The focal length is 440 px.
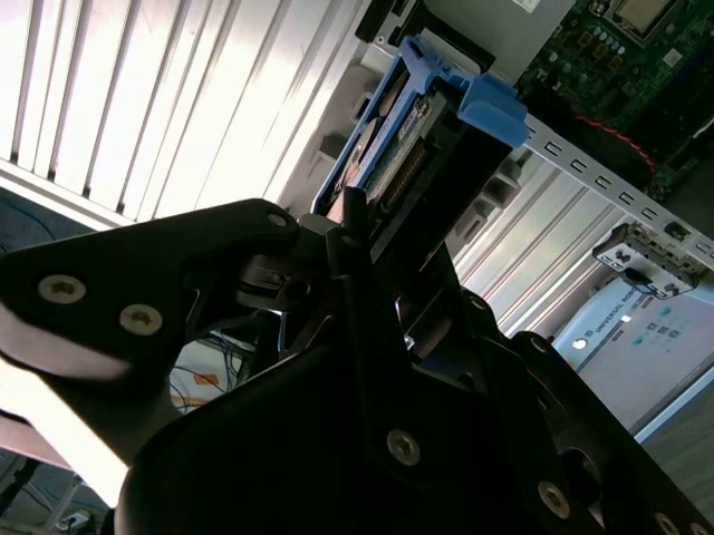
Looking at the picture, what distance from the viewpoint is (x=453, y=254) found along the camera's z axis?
517 millimetres

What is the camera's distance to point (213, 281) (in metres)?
0.10

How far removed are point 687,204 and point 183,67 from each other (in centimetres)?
51.0

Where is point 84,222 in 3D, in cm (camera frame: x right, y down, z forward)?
(-32.4, -5.1, 52.2)

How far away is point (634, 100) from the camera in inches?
16.06

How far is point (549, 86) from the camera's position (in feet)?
1.32

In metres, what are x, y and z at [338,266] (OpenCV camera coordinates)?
(-0.004, 0.000, 0.103)

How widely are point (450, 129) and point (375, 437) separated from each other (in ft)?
0.29

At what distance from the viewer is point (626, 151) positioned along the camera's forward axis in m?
0.29

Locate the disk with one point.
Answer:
(391,157)

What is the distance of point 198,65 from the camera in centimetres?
42.5

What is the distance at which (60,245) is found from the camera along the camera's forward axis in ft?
0.25

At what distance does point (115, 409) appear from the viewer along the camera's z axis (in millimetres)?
67

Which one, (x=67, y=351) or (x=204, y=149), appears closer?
(x=67, y=351)

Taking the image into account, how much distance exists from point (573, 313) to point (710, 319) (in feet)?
0.49

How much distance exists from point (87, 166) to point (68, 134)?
0.122ft

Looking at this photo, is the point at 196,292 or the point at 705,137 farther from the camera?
the point at 705,137

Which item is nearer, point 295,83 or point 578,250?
point 295,83
